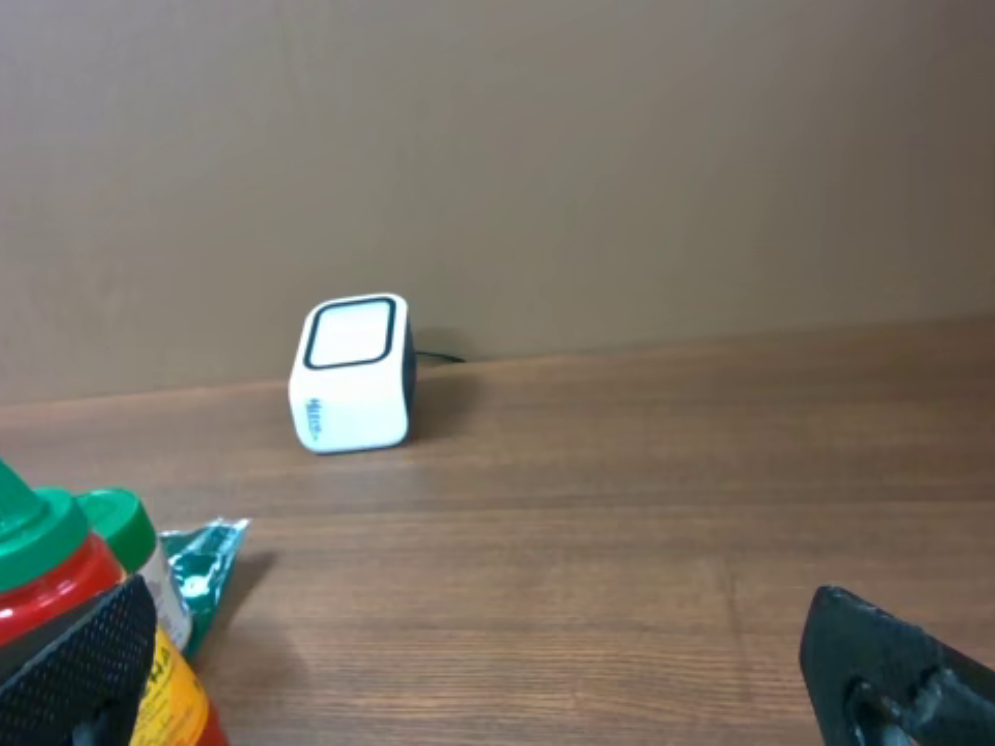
Prompt: From the camera's view, which side of the bottle at (19, 560) should I push, left or right, to slide it away from the scanner?
Response: Right.

Prompt: If this photo were rotated 180 degrees, would the bottle at (19, 560) end up right of centre?
Response: Yes.

Prompt: When rendering a z-buffer whose values increase with distance from the camera, which has the larger value, the scanner or the bottle at (19, 560)?
Response: The scanner.

Prompt: With y measured upward from the image's bottom edge, is the y of the bottle at (19, 560) less than the y of the scanner?
Response: Yes.

